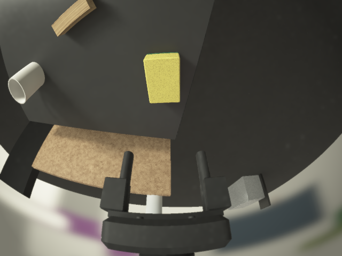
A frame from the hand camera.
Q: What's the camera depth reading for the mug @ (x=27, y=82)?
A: 19.4 cm
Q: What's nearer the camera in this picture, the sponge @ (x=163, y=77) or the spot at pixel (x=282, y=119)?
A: the sponge @ (x=163, y=77)
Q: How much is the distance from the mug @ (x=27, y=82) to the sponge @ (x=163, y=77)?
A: 34.0 cm
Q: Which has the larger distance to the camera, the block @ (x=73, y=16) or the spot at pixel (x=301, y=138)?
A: the spot at pixel (x=301, y=138)
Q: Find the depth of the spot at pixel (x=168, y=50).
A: 24.6 cm
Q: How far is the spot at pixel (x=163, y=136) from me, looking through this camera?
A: 43.5 cm
